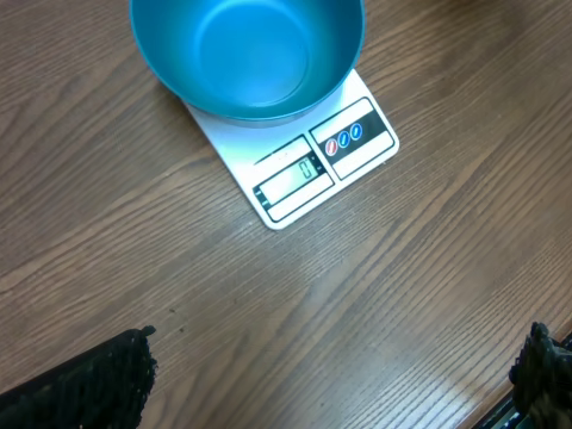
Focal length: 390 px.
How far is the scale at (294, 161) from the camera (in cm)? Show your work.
Real span ≈ 15.1 cm
Opposite edges: (230, 170), (362, 83)
Span in pixels = √((362 - 230)² + (170 - 83)²) = 158 px
Distance = focal length × real span / span in pixels = 390 × 15.1 / 158 = 37.3 cm
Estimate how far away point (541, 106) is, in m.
0.430
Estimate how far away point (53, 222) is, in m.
0.333
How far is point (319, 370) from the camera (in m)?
0.355
